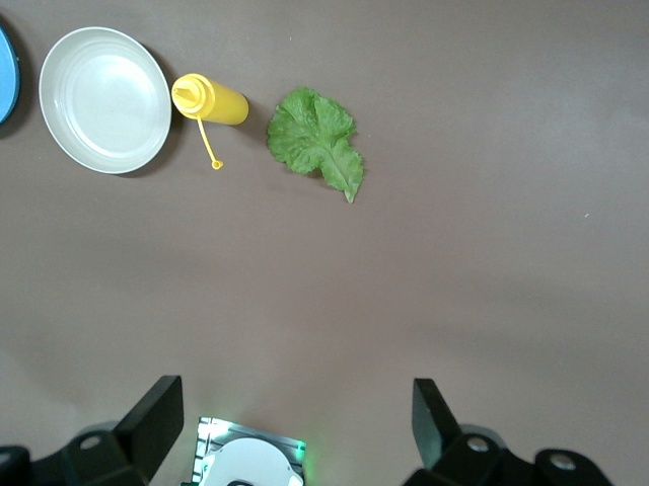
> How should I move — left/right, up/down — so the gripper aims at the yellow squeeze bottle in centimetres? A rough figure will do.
left by 12 and up by 19
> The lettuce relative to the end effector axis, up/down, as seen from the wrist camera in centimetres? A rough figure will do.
up by 18
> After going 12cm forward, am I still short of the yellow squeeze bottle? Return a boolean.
True
